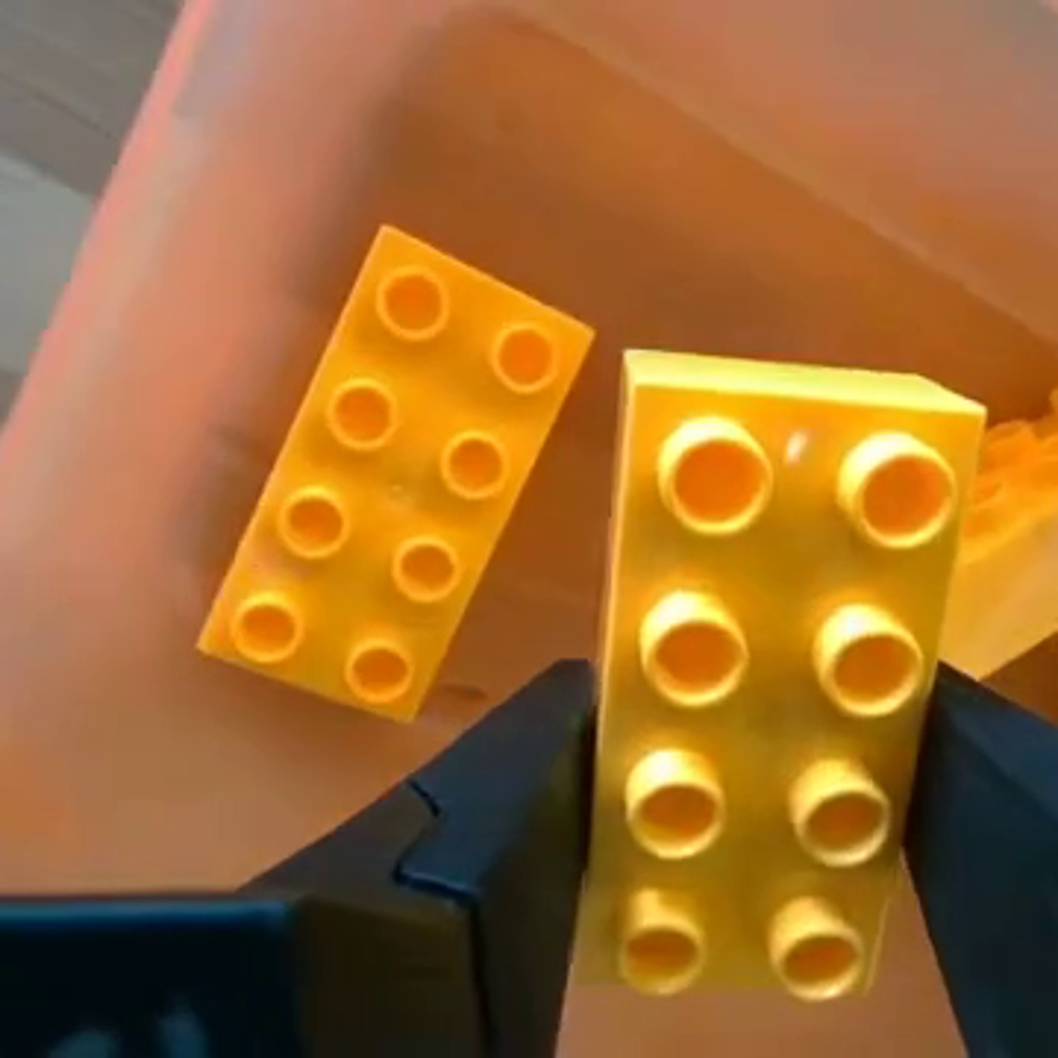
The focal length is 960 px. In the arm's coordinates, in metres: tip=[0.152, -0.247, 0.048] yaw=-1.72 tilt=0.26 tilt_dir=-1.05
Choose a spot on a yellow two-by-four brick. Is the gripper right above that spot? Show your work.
Yellow two-by-four brick: pixel (780, 630)
Spot straight below the gripper: (744, 691)
Gap right in the picture ≈ -0.003 m
Gap up in the picture ≈ 0.014 m
Picture right, in the arm's axes = (cos(yaw), sin(yaw)) = (cos(-1.72), sin(-1.72)) = (-0.149, -0.989)
Picture up, in the arm's axes = (-sin(yaw), cos(yaw)) = (0.989, -0.149)
Move = gap right × picture right + gap up × picture up = -0.003 × (-0.149, -0.989) + 0.014 × (0.989, -0.149) = (0.014, 0.001) m
New position = tip + move = (0.152, -0.247) + (0.014, 0.001) = (0.166, -0.246) m
Distance to move = √(0.014² + 0.001²) = 0.014 m
Lined up (within 0.02 m)? 0.014 < 0.02, so yes
